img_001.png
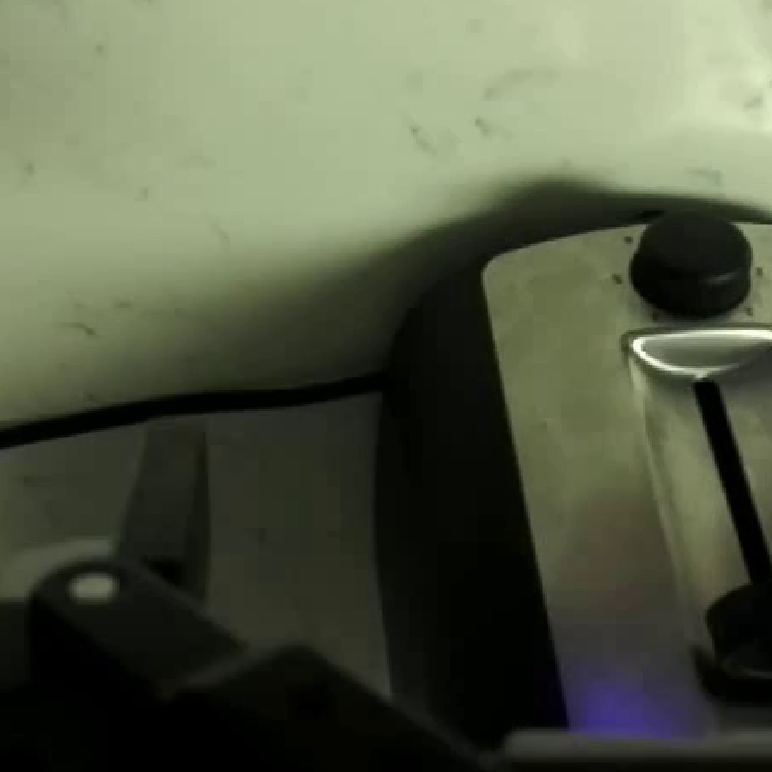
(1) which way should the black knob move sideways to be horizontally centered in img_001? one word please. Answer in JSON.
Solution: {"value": "left"}
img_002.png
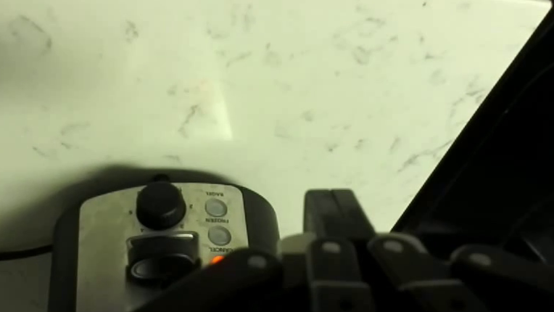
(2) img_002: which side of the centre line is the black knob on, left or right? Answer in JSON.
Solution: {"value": "left"}
